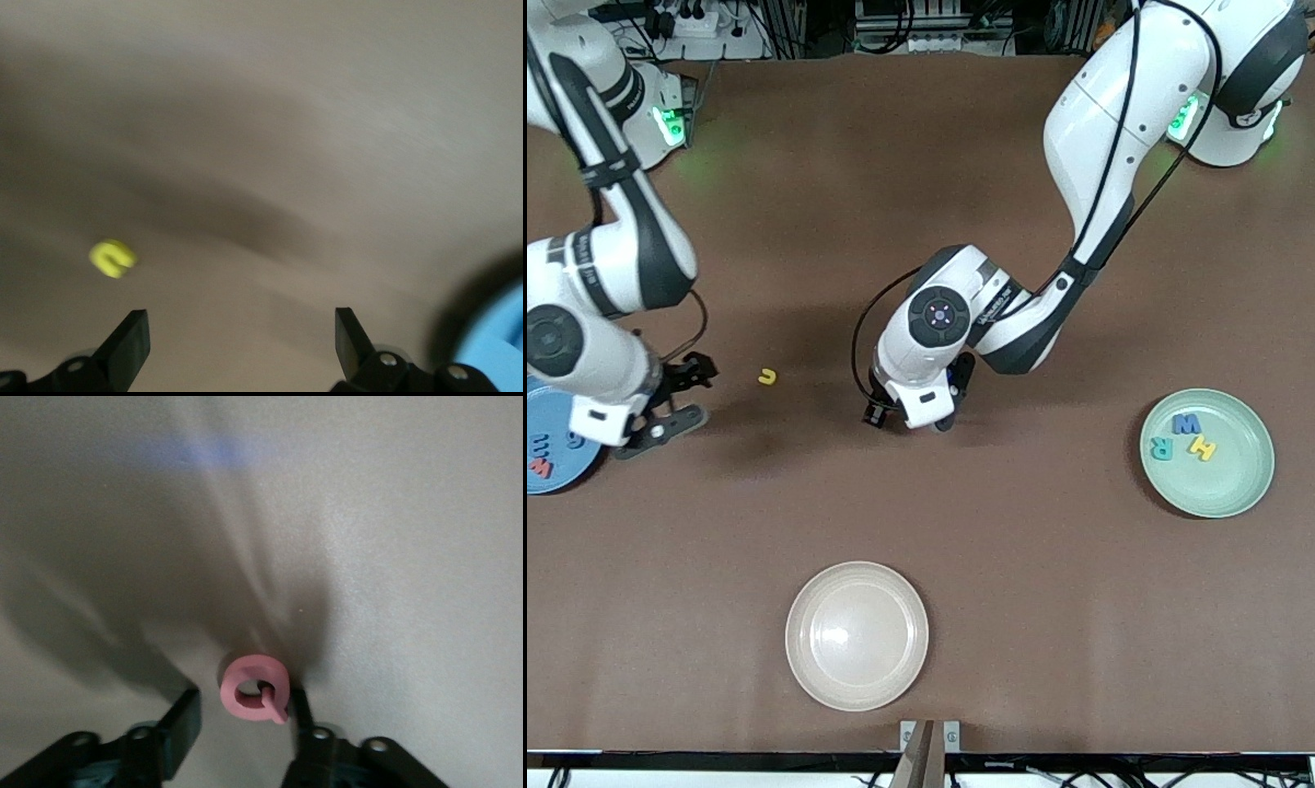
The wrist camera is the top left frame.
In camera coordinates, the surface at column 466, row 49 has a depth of 185 millimeters.
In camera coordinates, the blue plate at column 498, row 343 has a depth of 224 millimeters.
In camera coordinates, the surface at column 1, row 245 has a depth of 242 millimeters.
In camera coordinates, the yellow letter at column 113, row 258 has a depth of 231 millimeters.
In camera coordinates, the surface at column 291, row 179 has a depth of 212 millimeters.
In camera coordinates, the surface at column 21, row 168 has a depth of 223 millimeters.
